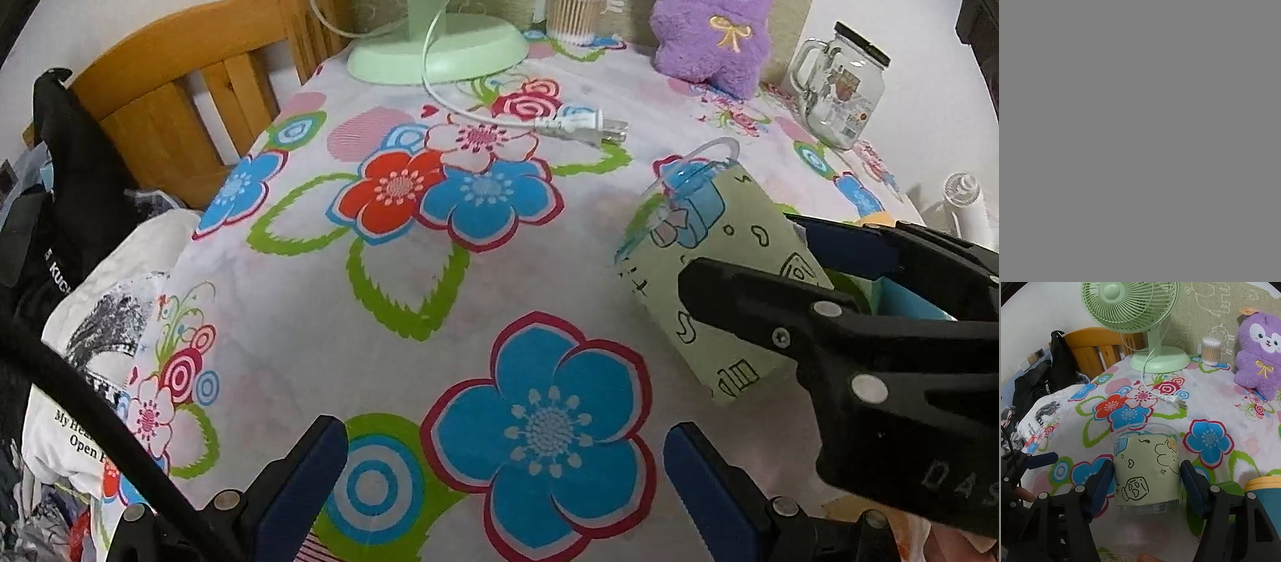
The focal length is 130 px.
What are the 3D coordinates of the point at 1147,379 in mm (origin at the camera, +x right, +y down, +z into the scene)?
(15, -99, 298)

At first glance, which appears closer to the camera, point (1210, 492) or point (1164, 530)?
point (1210, 492)

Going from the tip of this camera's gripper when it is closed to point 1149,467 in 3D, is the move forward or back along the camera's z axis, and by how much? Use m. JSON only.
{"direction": "back", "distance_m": 0.030}

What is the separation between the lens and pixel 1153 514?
0.124m

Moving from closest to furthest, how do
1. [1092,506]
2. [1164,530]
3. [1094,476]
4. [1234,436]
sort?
[1092,506] → [1094,476] → [1164,530] → [1234,436]

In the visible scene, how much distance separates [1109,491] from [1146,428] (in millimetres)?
110

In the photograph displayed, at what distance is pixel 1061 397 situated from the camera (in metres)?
0.512

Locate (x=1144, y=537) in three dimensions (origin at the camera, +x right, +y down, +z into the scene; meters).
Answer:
(0.003, 0.129, 0.107)

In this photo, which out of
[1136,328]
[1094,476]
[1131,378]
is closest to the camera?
[1094,476]

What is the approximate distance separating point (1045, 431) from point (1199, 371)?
399 millimetres

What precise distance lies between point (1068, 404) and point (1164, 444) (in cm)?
28.2

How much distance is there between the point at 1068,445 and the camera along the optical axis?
0.210 metres

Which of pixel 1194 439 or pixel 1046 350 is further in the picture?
pixel 1046 350

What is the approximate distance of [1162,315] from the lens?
0.191 m

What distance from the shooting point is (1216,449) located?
162mm

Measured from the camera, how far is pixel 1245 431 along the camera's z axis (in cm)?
17.0

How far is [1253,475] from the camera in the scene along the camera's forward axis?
123 mm

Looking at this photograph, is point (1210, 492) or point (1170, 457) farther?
point (1170, 457)

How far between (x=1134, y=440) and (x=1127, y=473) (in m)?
0.027

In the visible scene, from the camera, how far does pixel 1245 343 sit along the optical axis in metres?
0.189

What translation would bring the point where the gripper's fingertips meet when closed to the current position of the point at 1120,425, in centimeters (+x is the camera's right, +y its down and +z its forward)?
(-4.1, -3.7, 9.2)

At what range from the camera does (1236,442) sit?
0.528 ft

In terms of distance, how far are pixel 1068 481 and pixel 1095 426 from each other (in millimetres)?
108

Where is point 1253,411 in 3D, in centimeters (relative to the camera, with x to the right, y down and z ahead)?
(22.0, -2.4, 19.1)

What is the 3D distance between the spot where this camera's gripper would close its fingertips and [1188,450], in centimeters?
7.2

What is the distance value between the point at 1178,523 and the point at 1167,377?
0.941 feet

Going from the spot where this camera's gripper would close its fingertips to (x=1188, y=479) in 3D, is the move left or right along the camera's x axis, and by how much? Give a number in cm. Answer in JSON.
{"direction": "right", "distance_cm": 2.8}
